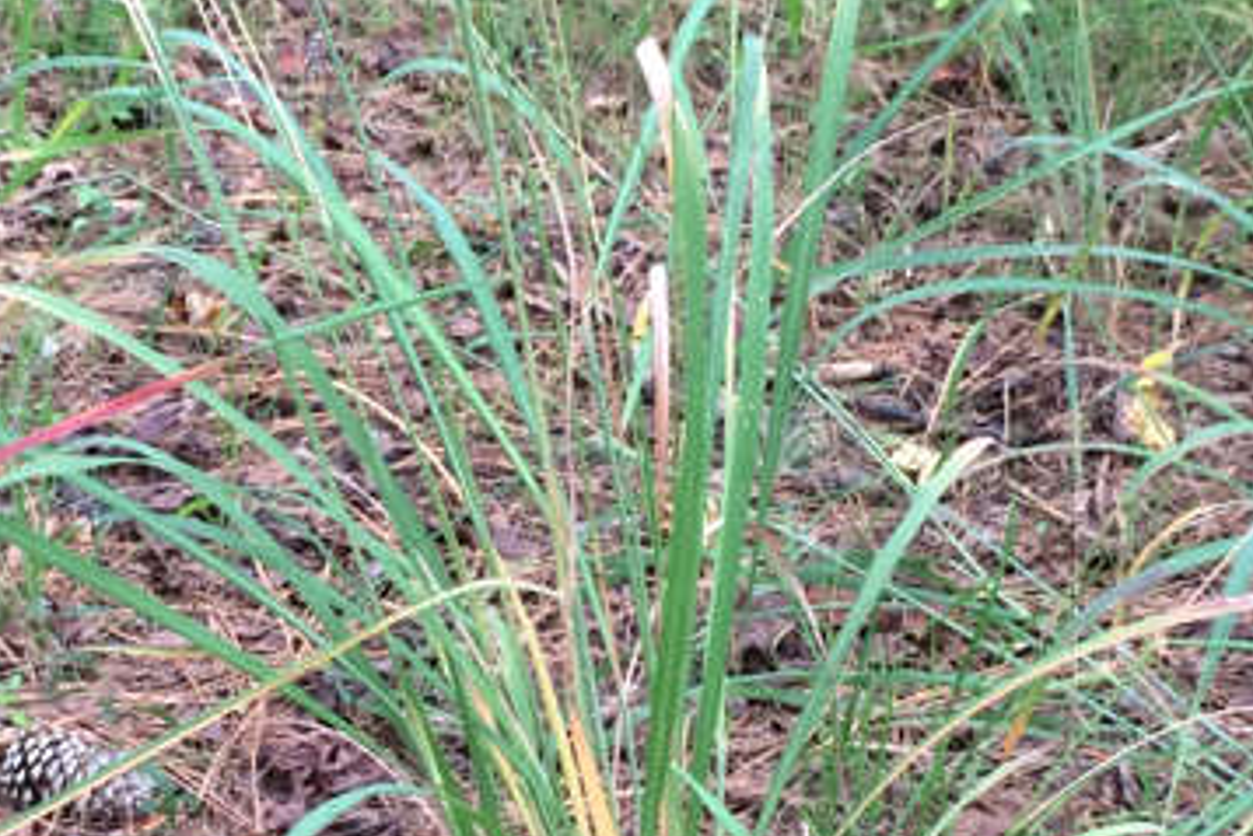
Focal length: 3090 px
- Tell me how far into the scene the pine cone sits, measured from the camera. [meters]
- approximately 1.66 meters
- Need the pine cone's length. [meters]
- approximately 0.09 meters
